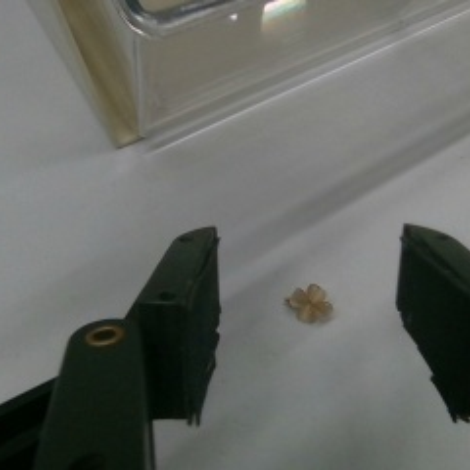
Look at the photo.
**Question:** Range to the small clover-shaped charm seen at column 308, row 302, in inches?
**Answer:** Depth: 5.2 in.

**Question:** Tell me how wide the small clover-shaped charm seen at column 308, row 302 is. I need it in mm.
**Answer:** I'd estimate 11 mm.

